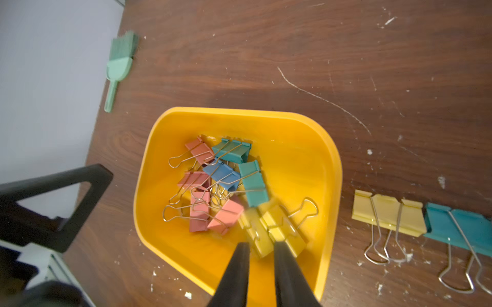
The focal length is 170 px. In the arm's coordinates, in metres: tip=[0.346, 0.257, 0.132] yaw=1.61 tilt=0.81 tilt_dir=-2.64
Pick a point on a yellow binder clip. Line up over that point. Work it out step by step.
Yellow binder clip: pixel (255, 236)
Spot straight below the gripper: (296, 226)
Gap right in the picture ≈ -0.045 m
Gap up in the picture ≈ -0.012 m
Picture right, in the arm's axes = (cos(yaw), sin(yaw)) = (cos(1.61), sin(1.61)) = (-0.039, 0.999)
Picture up, in the arm's axes = (-sin(yaw), cos(yaw)) = (-0.999, -0.039)
Move = gap right × picture right + gap up × picture up = -0.045 × (-0.039, 0.999) + (-0.012) × (-0.999, -0.039) = (0.014, -0.044) m
New position = tip + move = (0.346, 0.257) + (0.014, -0.044) = (0.360, 0.213) m
Distance to move = √(0.014² + (-0.044)²) = 0.046 m
Lined up before moving (within 0.02 m)? 0.046 ≥ 0.02, so no
